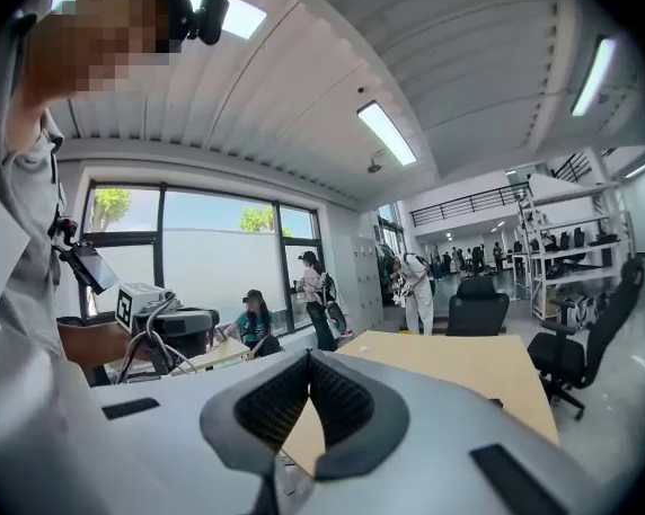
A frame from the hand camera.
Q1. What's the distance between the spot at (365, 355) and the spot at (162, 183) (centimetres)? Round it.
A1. They're about 273cm apart.

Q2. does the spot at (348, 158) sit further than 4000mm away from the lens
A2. No

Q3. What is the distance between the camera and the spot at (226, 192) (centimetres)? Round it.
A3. It's 216cm away.

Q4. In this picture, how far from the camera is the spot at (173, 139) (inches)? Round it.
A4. Roughly 50in from the viewpoint.

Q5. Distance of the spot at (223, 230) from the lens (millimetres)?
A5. That's 2120mm.

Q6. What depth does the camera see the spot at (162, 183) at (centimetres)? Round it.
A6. It's 152cm away.

